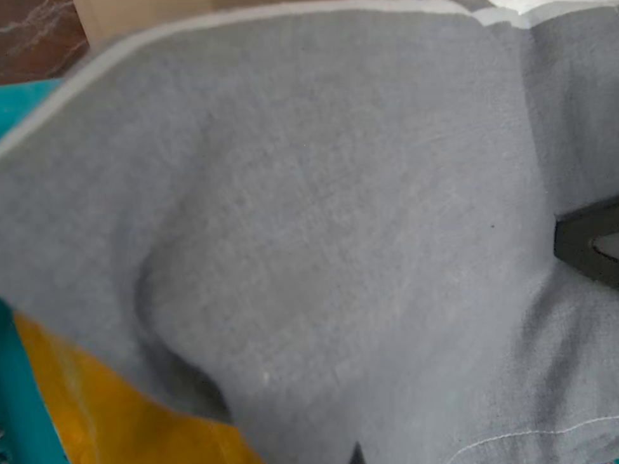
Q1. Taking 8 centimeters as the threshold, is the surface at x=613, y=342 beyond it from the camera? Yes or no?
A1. Yes

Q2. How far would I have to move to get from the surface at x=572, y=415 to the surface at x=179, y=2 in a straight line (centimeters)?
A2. 22.8 centimeters

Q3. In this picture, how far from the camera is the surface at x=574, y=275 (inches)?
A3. 7.5 inches

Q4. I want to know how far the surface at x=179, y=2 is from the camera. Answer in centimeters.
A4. 17.4 centimeters

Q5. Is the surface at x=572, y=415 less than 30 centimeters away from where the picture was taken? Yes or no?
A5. Yes

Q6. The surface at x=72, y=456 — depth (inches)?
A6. 6.7 inches

